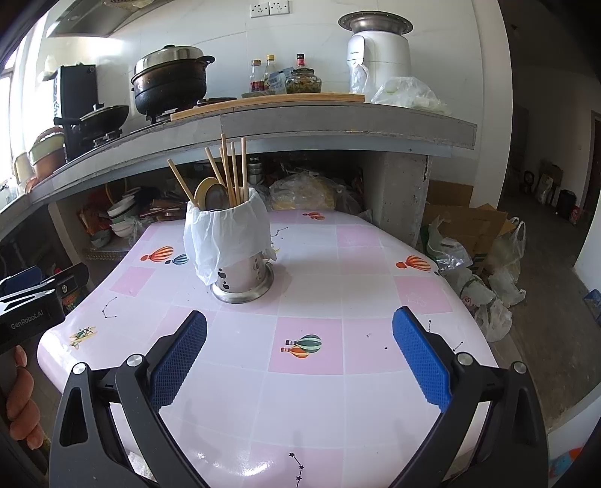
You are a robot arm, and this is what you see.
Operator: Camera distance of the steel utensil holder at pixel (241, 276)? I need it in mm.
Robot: I'd say 359mm.
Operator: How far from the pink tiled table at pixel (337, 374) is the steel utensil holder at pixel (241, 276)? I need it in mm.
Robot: roughly 209mm
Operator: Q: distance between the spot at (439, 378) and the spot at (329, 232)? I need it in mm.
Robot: Just about 496mm.
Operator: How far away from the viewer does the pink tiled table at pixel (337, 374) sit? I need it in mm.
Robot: 259mm or so.
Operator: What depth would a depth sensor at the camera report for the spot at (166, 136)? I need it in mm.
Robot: Maybe 438mm.
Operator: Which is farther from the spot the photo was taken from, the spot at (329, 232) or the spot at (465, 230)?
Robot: The more distant is the spot at (465, 230).
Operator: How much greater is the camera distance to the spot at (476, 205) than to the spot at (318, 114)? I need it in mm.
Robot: By about 634mm.
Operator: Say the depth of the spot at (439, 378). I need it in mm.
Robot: About 60mm.
